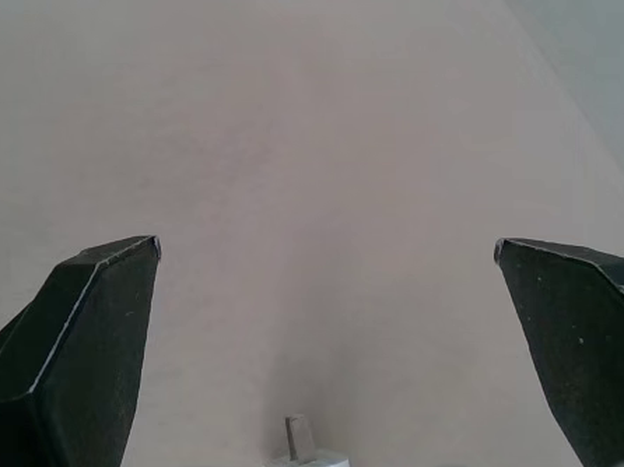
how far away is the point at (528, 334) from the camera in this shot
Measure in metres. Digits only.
0.097
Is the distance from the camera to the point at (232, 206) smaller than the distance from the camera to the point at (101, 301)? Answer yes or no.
No
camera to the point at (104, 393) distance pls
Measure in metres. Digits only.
0.074
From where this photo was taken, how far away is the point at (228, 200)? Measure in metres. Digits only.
0.227
